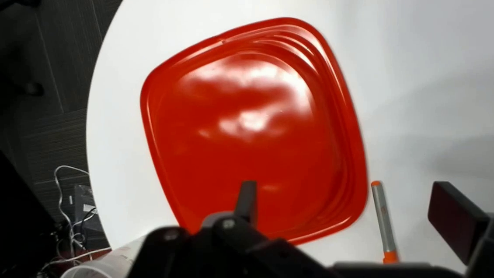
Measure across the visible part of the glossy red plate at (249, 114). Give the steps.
True size ≈ 24.3 cm
Edge pixels: (155, 168), (354, 111)
Size in the image = sqrt((354 - 155)^2 + (168 - 111)^2) = 207 px
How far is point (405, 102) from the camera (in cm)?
31.3
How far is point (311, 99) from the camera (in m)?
0.32
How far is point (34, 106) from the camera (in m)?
1.38
